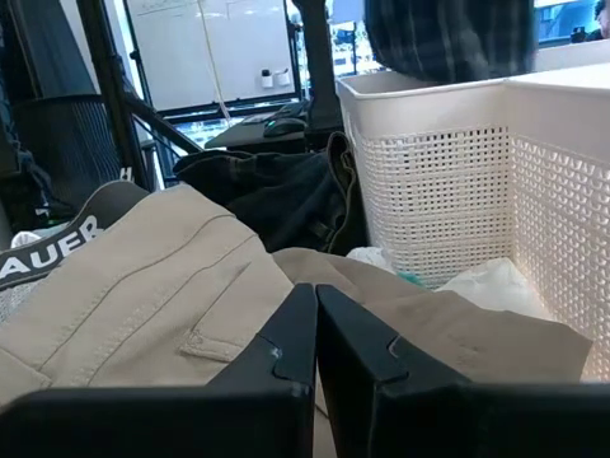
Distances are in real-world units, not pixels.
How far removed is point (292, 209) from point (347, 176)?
3.72 inches

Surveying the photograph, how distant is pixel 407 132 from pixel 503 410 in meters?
0.21

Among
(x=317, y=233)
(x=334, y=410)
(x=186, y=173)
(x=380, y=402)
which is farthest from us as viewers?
(x=186, y=173)

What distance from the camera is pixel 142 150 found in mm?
804

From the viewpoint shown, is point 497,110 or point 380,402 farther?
point 497,110

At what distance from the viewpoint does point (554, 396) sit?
0.04 meters

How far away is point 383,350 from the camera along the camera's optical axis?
70 millimetres

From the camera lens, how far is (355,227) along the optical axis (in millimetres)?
392

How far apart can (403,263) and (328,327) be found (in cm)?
19.5

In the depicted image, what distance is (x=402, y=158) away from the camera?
0.798 ft

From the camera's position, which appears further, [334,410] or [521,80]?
[521,80]

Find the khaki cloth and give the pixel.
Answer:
(122, 305)

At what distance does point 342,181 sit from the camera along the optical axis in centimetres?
40.7

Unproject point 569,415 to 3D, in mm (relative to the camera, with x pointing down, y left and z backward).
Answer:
(16, -23, -37)

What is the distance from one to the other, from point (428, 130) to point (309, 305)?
0.577 ft

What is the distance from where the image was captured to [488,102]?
0.23m

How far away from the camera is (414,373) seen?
0.207 feet

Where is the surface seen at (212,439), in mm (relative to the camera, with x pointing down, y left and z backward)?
(18, 8, -35)
